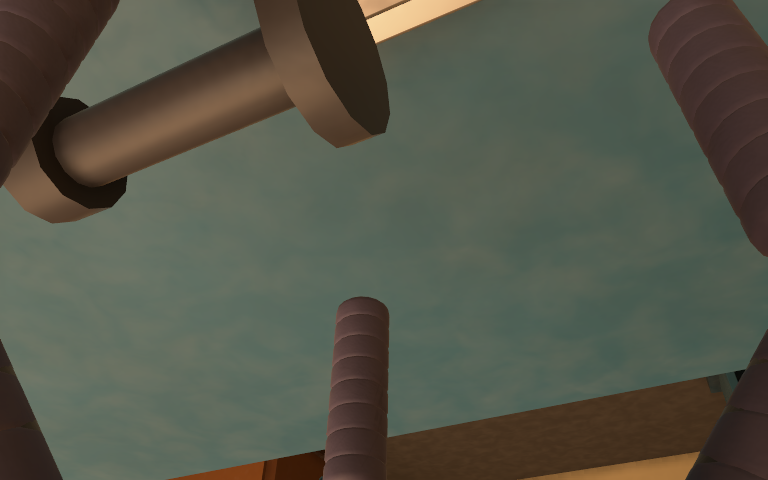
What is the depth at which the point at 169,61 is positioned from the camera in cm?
29.8

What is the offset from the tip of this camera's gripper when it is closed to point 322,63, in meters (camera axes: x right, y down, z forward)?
(-0.013, -0.018, 0.016)

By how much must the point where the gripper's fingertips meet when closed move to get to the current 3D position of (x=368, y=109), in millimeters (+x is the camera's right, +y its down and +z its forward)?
(-3, -12, 36)

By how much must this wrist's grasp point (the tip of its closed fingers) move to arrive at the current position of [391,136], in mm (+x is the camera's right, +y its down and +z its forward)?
(5, -32, 199)

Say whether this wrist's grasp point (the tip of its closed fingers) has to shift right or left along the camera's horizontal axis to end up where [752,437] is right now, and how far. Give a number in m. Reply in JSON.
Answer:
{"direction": "right", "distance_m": 0.035}

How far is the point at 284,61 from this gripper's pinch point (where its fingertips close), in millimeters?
32

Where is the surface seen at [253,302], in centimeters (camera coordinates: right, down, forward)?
(-8.8, 4.2, 43.7)

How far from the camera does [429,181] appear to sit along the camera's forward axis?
350 millimetres

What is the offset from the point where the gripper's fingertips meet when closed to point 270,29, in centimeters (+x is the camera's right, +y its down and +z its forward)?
(-2.4, -2.6, 1.4)

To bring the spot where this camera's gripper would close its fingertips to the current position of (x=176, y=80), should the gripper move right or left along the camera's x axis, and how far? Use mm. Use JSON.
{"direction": "left", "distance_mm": 53}

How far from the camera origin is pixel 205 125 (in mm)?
172

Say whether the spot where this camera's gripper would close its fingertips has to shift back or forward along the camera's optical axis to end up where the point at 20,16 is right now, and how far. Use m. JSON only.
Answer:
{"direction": "back", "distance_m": 0.046}

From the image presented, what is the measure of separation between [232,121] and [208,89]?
10 mm

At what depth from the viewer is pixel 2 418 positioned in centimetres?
5.7

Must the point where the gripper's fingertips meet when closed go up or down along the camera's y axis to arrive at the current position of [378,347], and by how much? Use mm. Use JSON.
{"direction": "down", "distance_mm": 47}

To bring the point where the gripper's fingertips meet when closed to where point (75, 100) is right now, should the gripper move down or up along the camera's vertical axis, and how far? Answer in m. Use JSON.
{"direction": "up", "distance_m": 0.022}

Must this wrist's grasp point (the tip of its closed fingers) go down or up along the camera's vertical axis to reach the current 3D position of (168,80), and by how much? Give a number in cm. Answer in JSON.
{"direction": "up", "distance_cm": 2.1}

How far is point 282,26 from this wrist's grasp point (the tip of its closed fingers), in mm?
36

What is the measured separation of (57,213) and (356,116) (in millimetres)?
99
